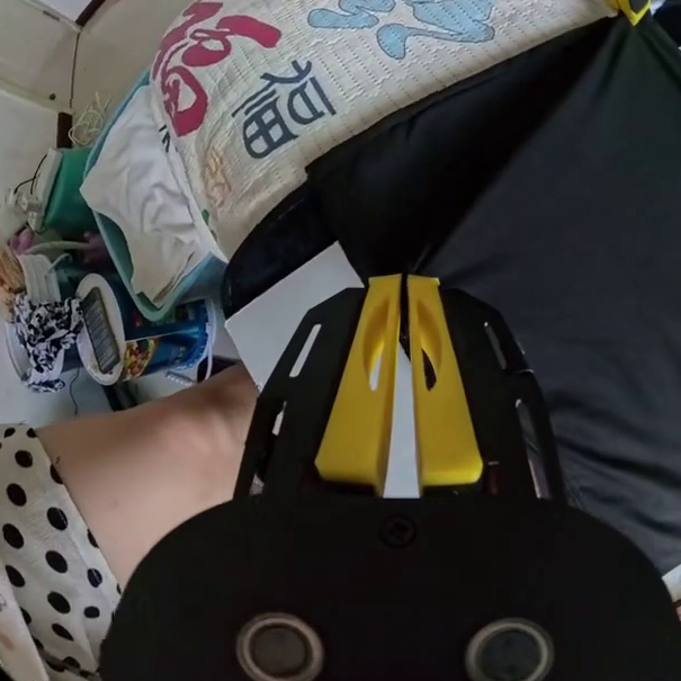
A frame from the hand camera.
Between the spot at pixel [584, 308] and the spot at pixel [440, 243], how far is it (inches)? 4.7 inches
What is the depth value of the spot at pixel [440, 243] (inches)? 8.3 inches
What's the depth of the spot at pixel [352, 146] in this frame (inches)? 8.8 inches
The spot at pixel [662, 355] from the spot at pixel [680, 213], distance (inches)? 4.8 inches
